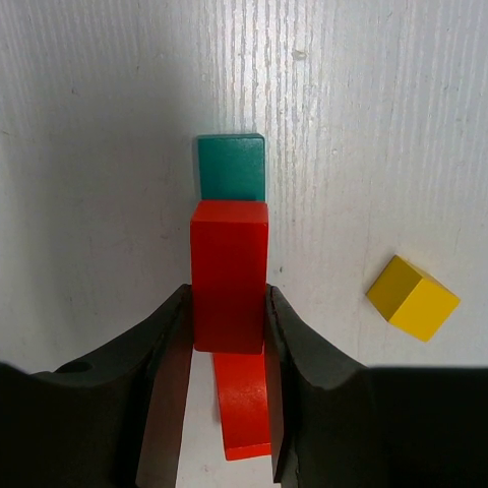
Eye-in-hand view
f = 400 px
Q: Tell me how far into the scene the red block at column 228, row 229 sits, measured from the camera.
A: About 0.126 m.
Q: For a two-finger grasp, how wide is the red block at column 228, row 229?
A: About 0.024 m.
Q: Need the red block at column 228, row 229's length.
A: About 0.055 m.
Q: So how far away from us is the teal bar in this picture?
A: About 0.152 m.
Q: Compute the norm of the vector from the yellow cube at column 408, row 297 to the red block at column 228, row 229.
A: About 0.091 m.
Q: Please work out how wide the yellow cube is.
A: About 0.034 m.
